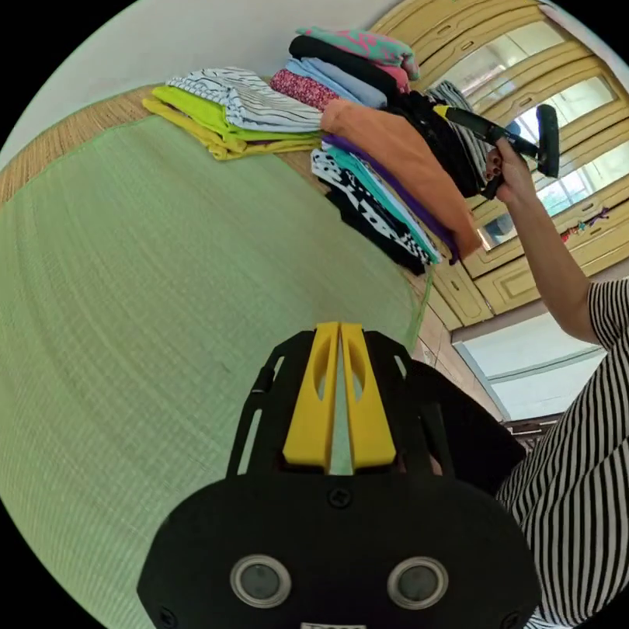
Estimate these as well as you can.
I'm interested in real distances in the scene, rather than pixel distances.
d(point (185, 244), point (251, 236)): 8.0 cm
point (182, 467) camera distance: 13.5 cm
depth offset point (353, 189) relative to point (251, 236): 10.8 cm
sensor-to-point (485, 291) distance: 111.6 cm
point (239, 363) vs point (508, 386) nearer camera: point (239, 363)
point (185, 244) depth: 21.4 cm
